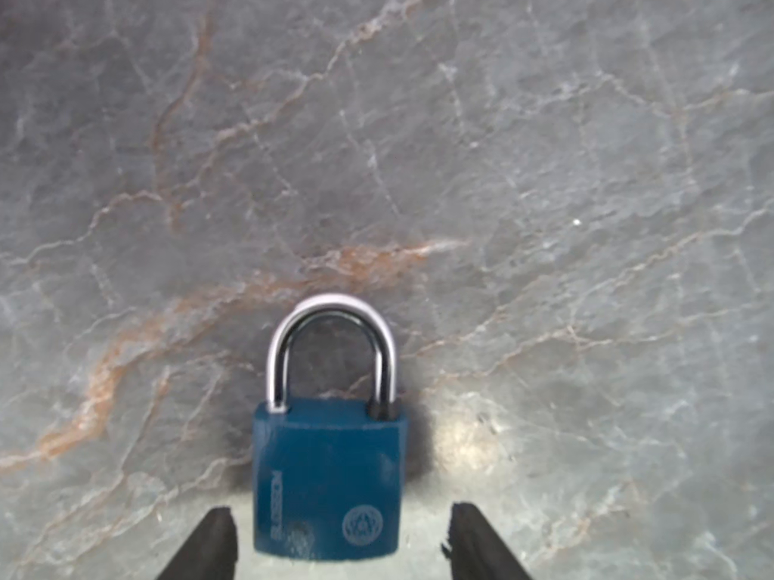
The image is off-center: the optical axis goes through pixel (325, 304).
1. Please determine the vector pointing from the gripper's fingertips to the small blue padlock, with components in cm along the camera axes (x right, y down, z forward).
[0.0, -1.9, 0.0]
2. Give me the position of the steel shackle, taking the gripper's closed fingertip point as the reference, in cm along the camera axes (x right, y down, z forward).
[0.0, -5.1, 0.3]
